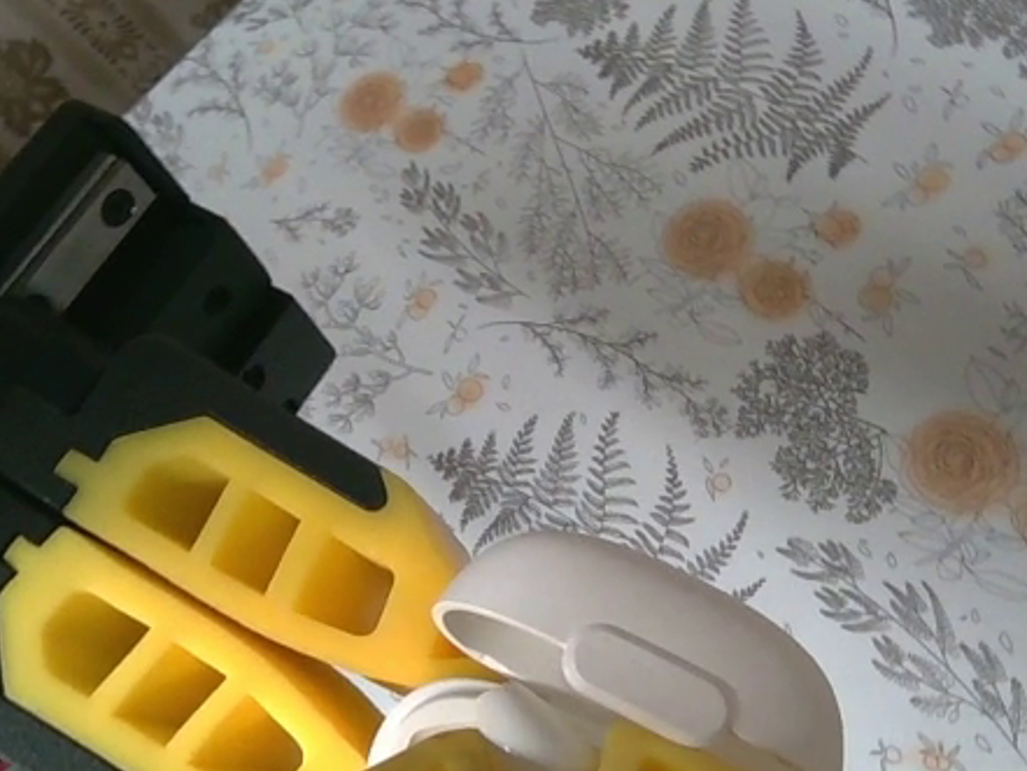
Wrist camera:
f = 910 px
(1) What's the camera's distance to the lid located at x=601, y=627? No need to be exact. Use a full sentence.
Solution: From the viewpoint of this photo, the lid located at x=601, y=627 is 9 centimeters away.
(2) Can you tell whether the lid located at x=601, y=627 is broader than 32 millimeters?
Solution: Nope.
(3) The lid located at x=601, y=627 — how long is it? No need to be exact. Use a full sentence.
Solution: At its longest, the lid located at x=601, y=627 measures roughly 4 centimeters.
